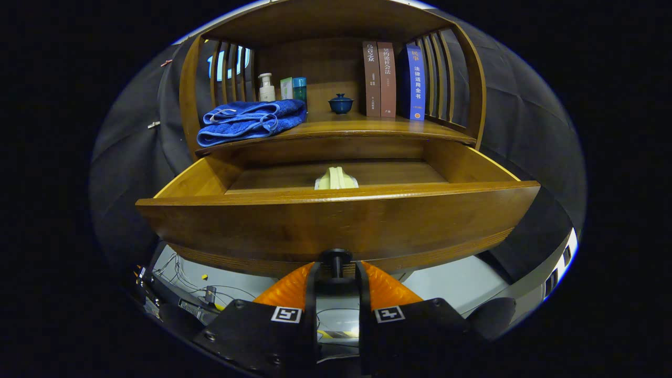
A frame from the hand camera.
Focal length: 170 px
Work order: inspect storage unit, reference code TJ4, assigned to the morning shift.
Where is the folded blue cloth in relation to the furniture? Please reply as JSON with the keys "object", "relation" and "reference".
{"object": "folded blue cloth", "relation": "on", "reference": "shelf"}
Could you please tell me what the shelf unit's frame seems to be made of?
It seems to be made of brown wood.
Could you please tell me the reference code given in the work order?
The reference code is TJ4.
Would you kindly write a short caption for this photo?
A robot gripper reaches toward a piece of furniture with an open compartment and various items above it.
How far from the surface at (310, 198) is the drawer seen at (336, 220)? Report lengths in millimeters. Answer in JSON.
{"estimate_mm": 24}
